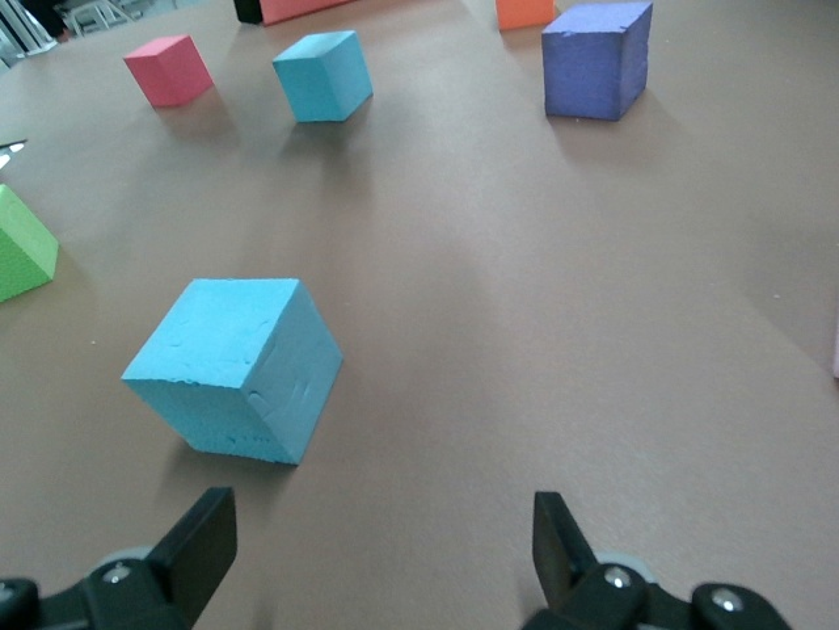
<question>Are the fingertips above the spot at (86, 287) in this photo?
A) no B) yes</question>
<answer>A</answer>
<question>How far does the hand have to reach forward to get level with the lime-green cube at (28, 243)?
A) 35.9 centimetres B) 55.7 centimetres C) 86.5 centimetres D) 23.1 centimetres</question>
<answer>D</answer>
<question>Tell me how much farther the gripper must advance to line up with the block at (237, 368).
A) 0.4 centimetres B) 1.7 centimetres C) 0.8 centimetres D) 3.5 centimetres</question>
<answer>D</answer>
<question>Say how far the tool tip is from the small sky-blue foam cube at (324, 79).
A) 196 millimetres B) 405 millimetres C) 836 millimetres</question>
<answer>B</answer>
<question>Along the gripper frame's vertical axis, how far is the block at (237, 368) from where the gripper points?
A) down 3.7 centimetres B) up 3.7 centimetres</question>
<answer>B</answer>
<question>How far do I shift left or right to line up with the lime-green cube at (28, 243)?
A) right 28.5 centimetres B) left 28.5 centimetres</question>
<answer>B</answer>
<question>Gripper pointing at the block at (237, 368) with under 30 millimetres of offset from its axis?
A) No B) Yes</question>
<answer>A</answer>
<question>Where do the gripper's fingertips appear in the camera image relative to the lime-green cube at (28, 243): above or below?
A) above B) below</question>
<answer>B</answer>
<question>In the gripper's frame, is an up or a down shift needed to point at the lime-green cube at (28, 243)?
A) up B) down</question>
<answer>A</answer>
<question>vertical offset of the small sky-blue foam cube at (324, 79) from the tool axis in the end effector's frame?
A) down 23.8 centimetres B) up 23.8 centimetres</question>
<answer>B</answer>
